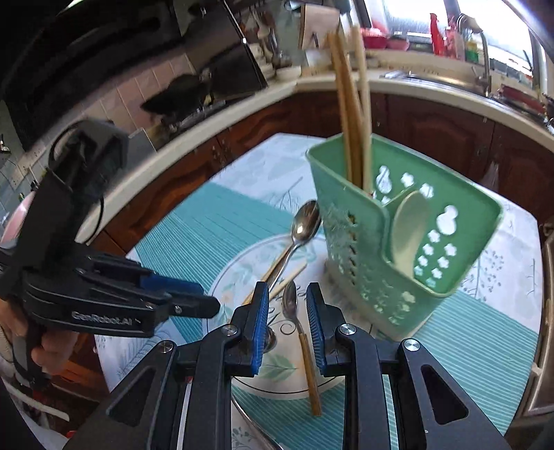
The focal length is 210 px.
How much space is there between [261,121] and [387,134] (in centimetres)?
45.4

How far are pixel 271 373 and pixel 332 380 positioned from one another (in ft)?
0.21

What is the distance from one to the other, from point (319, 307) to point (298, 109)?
0.90 m

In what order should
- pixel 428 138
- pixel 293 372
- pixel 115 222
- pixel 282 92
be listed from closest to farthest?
pixel 293 372
pixel 115 222
pixel 428 138
pixel 282 92

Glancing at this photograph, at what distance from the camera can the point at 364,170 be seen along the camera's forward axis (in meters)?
0.16

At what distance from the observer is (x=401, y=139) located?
608 mm

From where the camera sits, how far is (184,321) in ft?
0.83

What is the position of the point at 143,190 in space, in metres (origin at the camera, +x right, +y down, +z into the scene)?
(-0.378, -0.129, 0.474)

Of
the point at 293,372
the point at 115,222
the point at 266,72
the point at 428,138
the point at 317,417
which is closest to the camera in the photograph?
the point at 317,417

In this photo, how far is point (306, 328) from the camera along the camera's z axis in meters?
0.21

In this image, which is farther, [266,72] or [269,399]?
[266,72]

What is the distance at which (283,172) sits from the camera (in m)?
0.42

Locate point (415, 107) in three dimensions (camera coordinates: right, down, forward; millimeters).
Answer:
(418, -418, 487)

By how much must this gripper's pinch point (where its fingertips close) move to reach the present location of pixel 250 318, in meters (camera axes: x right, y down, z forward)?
(-0.016, -0.002, -0.042)

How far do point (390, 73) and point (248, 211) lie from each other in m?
0.88

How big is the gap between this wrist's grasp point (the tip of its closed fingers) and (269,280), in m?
0.14

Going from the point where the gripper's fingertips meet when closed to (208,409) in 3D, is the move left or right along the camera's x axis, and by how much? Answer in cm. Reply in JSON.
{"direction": "left", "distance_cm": 2.1}

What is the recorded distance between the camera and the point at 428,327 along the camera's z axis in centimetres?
17.1

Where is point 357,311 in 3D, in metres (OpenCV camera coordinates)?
(0.077, 0.077, 0.206)

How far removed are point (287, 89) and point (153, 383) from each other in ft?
2.94

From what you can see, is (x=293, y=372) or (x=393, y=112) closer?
(x=293, y=372)

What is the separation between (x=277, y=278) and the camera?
0.26 m

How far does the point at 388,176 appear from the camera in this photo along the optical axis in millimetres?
161

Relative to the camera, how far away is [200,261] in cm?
31.8

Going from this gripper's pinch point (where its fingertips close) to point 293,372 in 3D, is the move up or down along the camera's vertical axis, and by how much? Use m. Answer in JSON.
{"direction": "down", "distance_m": 0.099}

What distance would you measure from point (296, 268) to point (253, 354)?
0.20m
